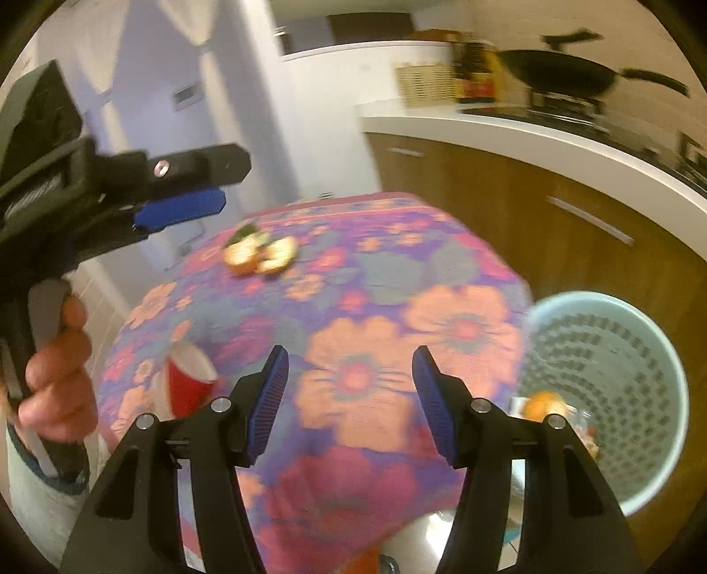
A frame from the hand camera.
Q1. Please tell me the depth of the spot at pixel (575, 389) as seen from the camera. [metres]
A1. 0.309 m

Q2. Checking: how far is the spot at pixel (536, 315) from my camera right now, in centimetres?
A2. 25.6 cm

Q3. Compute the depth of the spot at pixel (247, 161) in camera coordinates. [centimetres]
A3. 10.1 cm

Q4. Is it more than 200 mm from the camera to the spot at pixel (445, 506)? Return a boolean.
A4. false

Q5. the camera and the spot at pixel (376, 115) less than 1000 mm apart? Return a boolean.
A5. true

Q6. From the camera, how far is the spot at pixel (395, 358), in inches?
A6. 8.0 in

